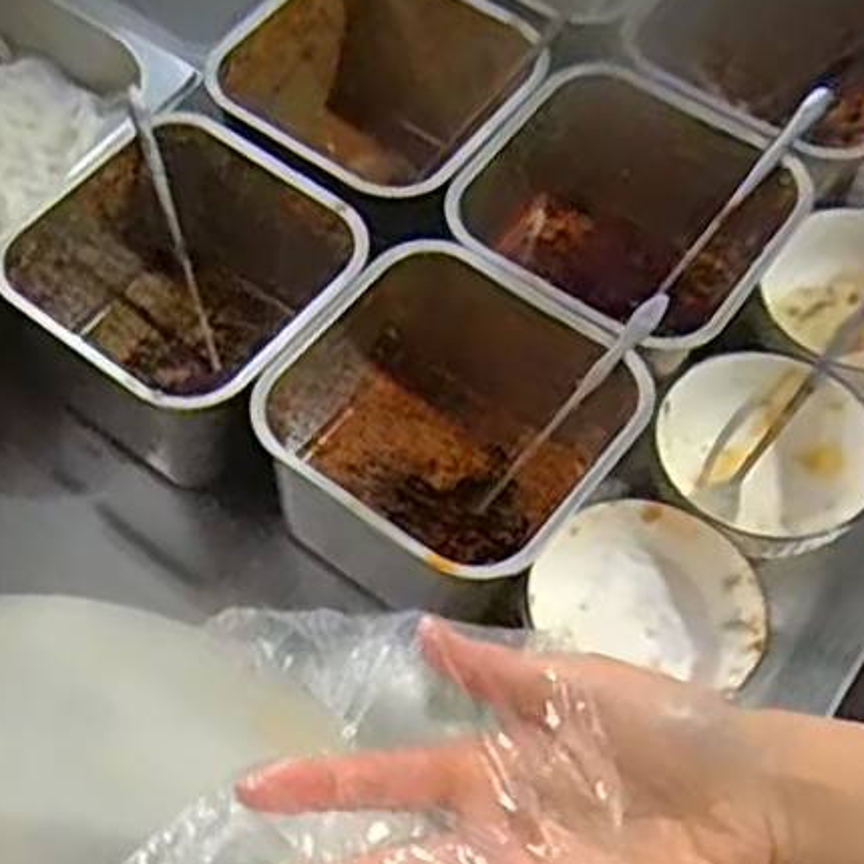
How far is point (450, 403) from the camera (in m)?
0.567
